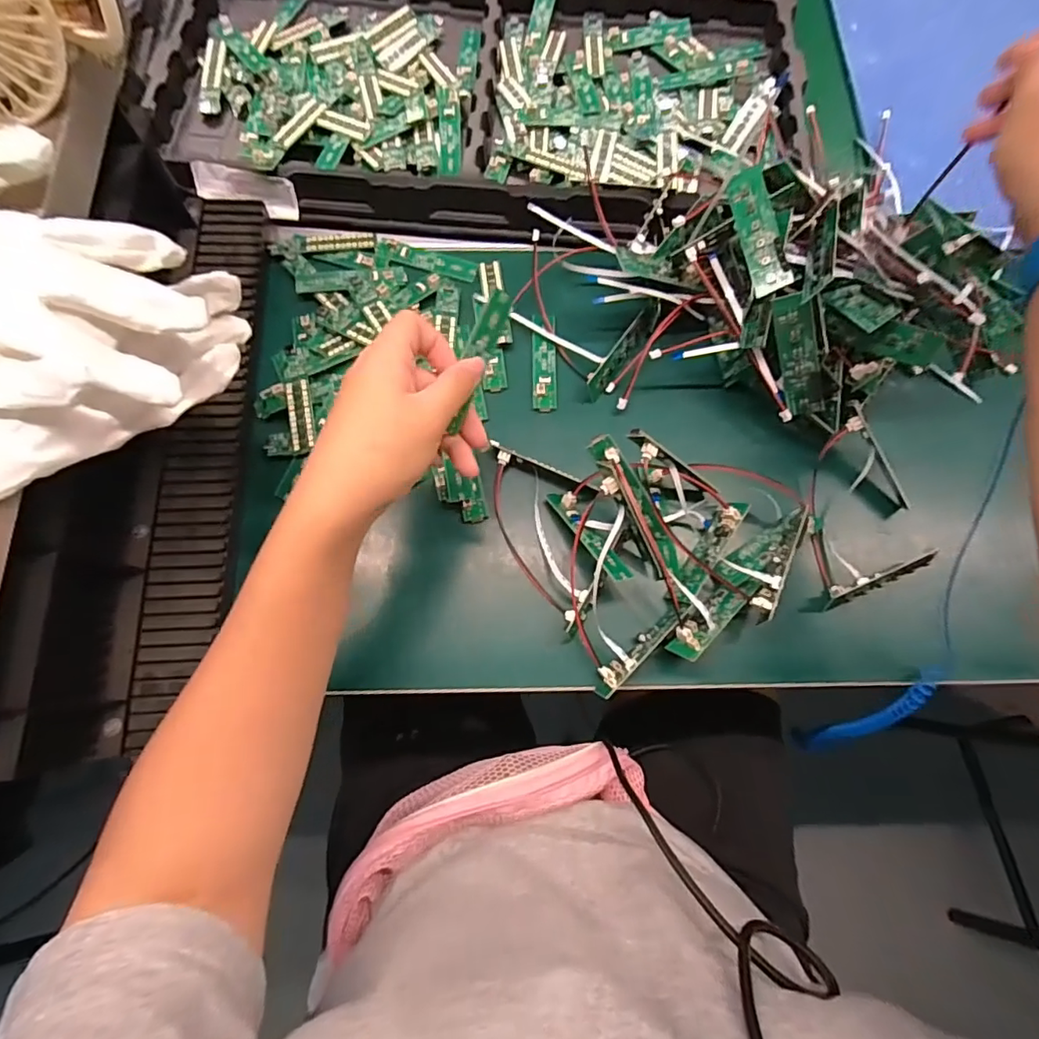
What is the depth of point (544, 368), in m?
0.41
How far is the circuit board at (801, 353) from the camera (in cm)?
36.3
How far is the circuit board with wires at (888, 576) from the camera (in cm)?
36.6
